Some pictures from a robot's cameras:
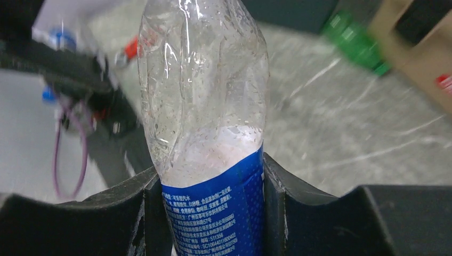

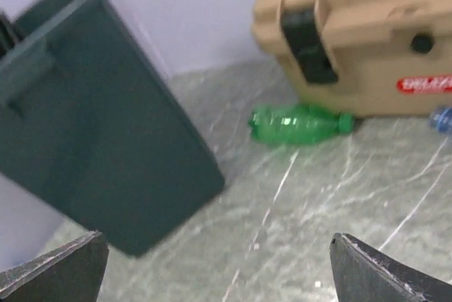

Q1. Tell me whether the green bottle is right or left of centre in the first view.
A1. Right.

